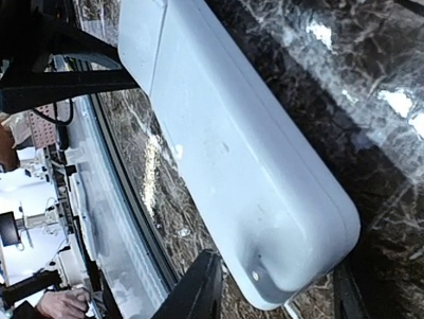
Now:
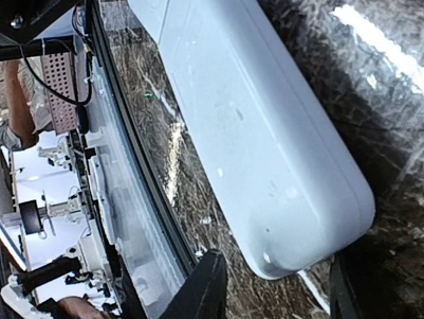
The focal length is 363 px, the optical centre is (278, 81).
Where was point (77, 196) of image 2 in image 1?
[55, 208]
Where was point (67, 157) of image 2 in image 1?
[44, 168]
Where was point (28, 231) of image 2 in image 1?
[5, 243]
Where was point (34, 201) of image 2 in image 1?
[11, 213]
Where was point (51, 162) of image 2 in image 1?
[28, 173]
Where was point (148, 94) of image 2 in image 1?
[133, 126]
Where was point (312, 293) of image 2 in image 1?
out of view
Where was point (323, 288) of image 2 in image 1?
[302, 315]
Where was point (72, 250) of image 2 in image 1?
[52, 264]
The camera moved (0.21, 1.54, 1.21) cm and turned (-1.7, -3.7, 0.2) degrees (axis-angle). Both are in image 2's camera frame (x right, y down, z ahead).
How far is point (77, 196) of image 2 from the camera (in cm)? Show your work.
Same point in image 1: (55, 208)
Lens distortion: too large to triangulate
Estimated depth: about 275.6 cm
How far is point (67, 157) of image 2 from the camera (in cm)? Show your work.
Same point in image 1: (44, 168)
Lens distortion: too large to triangulate
Estimated depth: about 362.5 cm
